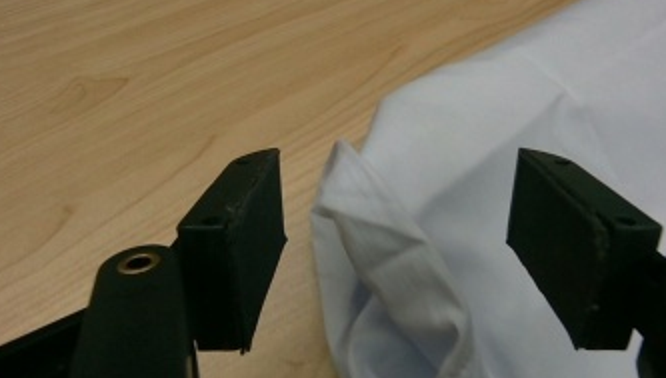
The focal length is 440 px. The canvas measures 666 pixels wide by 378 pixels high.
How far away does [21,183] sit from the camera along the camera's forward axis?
7.67 inches

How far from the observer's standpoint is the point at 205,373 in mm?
148

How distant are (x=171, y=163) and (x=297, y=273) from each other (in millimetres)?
79

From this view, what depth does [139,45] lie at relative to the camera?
0.804 feet

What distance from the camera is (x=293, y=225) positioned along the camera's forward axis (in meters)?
0.178

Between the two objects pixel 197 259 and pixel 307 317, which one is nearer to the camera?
pixel 197 259

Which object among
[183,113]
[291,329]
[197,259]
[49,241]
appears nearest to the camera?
[197,259]

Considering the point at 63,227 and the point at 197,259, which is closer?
the point at 197,259

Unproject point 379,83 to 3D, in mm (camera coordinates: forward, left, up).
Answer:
(223, -24, 55)

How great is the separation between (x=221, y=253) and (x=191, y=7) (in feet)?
0.765

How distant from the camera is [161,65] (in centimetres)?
23.5

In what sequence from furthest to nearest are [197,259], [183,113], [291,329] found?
[183,113] → [291,329] → [197,259]

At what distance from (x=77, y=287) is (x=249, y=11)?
6.91 inches

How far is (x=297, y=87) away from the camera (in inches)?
8.76

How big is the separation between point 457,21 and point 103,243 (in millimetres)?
216

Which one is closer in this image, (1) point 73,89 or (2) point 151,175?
(2) point 151,175

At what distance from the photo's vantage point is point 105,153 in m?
0.203

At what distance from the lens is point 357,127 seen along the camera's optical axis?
0.206 metres

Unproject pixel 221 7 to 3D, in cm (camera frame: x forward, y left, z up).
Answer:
(26.3, 6.7, 10.9)

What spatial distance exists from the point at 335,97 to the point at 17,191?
14.5cm

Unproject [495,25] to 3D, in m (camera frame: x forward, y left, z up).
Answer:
(0.247, -0.096, 0.097)

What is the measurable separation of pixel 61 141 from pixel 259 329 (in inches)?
5.22

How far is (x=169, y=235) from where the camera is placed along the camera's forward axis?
0.178 meters
